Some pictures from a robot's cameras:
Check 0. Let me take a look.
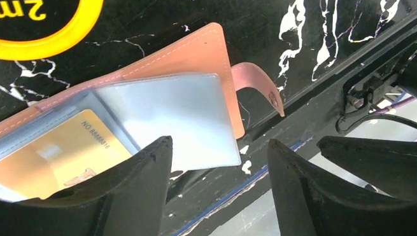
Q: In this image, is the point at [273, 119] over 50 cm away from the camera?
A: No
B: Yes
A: A
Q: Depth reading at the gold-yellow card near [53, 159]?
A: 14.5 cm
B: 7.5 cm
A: A
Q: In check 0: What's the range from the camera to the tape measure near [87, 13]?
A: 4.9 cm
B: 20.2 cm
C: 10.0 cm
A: C
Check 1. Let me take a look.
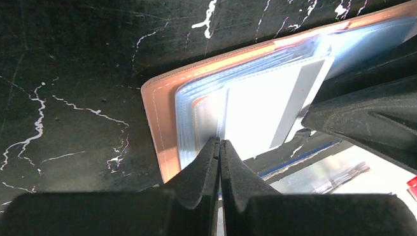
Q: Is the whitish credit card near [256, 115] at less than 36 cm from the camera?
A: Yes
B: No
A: A
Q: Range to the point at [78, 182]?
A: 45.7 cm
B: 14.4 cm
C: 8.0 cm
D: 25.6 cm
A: B
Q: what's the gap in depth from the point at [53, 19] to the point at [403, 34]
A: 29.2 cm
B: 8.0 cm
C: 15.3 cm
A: B
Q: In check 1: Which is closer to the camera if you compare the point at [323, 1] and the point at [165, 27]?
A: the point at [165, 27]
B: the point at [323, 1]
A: A
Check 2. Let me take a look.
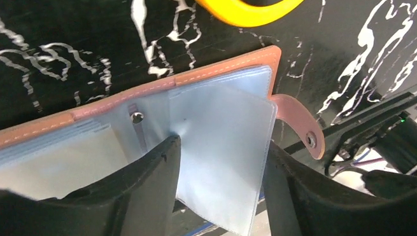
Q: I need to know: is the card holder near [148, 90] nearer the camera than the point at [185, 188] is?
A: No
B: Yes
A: B
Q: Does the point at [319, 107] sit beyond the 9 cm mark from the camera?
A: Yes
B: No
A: A
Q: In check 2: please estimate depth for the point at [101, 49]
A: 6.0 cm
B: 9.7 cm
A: B
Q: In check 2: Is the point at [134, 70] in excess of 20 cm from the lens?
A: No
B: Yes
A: A
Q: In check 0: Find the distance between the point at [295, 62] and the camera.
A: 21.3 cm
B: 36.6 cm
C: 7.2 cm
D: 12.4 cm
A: A
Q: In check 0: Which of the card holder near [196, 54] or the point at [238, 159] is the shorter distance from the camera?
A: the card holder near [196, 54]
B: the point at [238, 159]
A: A
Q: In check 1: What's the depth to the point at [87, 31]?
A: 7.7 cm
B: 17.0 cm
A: A
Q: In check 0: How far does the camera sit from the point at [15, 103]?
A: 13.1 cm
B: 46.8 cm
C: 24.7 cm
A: A
